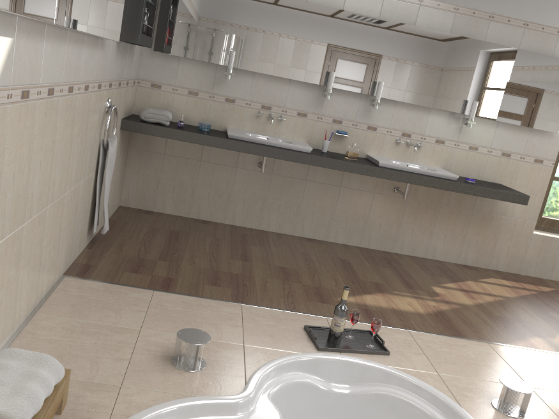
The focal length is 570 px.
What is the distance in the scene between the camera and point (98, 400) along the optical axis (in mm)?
2087

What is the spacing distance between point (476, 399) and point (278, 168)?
2616 mm

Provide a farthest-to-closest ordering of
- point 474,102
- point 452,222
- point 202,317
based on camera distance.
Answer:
1. point 452,222
2. point 474,102
3. point 202,317

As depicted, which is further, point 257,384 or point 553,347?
point 553,347

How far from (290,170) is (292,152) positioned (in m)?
0.55

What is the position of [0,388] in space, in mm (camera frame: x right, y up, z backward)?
(-836, -537, -1687)

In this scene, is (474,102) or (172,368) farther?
(474,102)

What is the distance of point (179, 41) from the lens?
441cm

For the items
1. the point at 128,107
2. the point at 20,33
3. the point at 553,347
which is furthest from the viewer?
the point at 128,107

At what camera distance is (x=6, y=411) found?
1584 mm

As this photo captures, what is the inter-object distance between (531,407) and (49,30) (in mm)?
2718

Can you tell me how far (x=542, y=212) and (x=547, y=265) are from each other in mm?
493

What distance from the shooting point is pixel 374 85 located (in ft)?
15.2

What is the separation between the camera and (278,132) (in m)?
4.72

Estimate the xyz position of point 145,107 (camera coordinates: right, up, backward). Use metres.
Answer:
(-1.09, 0.83, -4.58)

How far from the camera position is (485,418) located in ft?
8.35

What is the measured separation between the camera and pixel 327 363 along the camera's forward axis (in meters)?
2.78

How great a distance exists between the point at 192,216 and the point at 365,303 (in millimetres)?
1826

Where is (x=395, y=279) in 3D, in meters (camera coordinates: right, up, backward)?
(0.88, -0.53, -4.29)

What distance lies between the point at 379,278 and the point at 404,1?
223 centimetres

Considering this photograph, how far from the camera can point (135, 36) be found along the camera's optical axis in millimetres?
3443

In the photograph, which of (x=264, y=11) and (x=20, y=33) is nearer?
(x=20, y=33)

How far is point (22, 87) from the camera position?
1991mm
